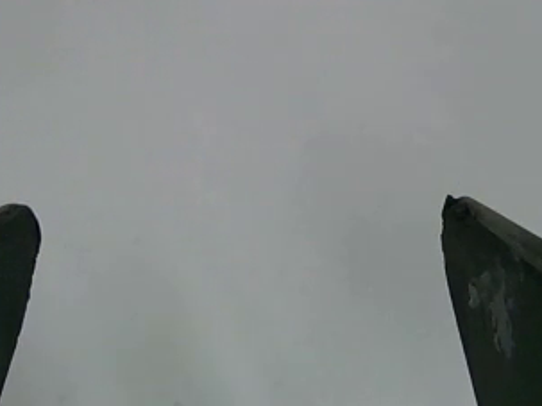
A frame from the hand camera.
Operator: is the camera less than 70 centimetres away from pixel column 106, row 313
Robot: yes
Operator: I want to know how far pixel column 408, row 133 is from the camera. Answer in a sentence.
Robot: Pixel column 408, row 133 sits about 40.2 centimetres away.
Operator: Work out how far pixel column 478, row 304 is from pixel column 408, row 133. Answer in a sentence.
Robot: They're about 28.3 centimetres apart.
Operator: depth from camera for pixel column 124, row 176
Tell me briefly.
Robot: About 40.1 centimetres.
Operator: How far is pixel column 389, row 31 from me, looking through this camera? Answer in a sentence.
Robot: It's roughly 43.1 centimetres from the lens.
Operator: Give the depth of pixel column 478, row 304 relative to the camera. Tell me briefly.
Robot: About 12.8 centimetres.
